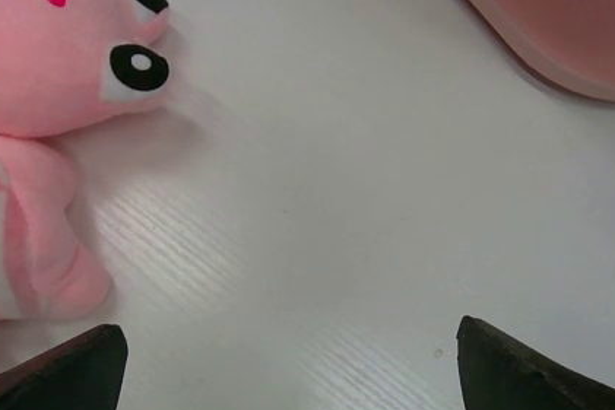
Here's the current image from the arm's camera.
In the left-right direction, the pink striped pig at (22, 43) is displaced from the claw by 125mm to the left.
The approach-axis offset between the TCP and the pink striped pig at (22, 43) is 164mm.
